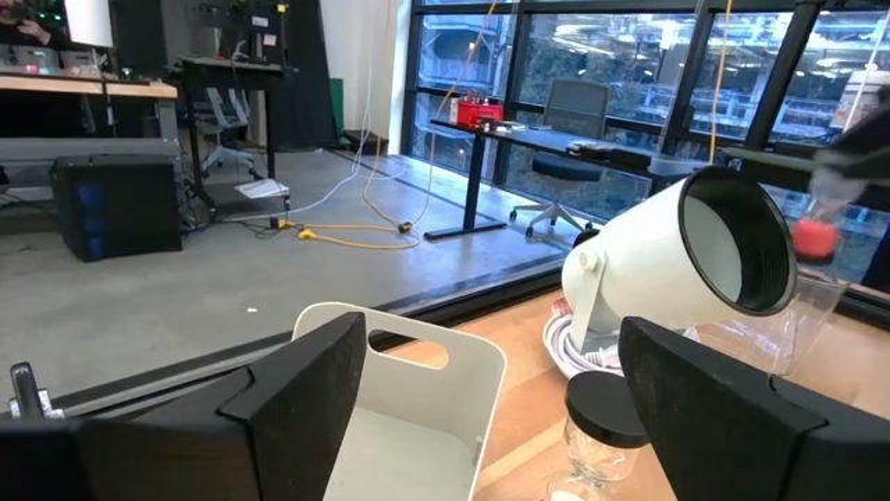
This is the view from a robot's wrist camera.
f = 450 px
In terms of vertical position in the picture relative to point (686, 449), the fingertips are further up.
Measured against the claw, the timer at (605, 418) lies right.
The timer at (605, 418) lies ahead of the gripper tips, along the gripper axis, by 2.9 in.
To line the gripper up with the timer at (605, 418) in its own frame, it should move 2.4 in right and 3.4 in down.
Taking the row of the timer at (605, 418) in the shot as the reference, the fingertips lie above it.
